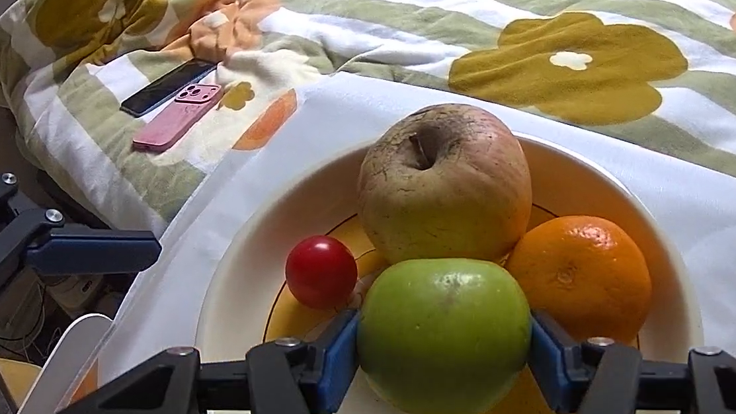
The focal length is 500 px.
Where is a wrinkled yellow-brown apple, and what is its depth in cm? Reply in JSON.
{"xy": [444, 186], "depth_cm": 17.4}
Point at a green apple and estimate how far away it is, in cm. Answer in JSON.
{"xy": [444, 338], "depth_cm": 11.8}
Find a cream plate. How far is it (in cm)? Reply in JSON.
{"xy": [223, 299], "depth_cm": 19.3}
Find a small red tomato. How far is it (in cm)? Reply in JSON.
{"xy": [321, 272], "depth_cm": 19.7}
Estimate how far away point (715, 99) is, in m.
0.515
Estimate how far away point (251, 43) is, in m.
0.709
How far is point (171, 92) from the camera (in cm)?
65.7
